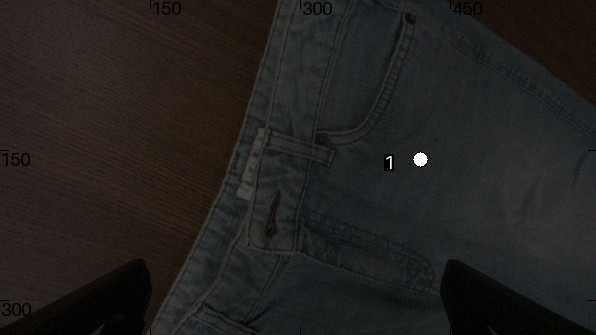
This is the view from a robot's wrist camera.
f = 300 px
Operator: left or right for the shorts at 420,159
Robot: Right.
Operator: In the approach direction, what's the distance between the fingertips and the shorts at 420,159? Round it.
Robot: 6 in.
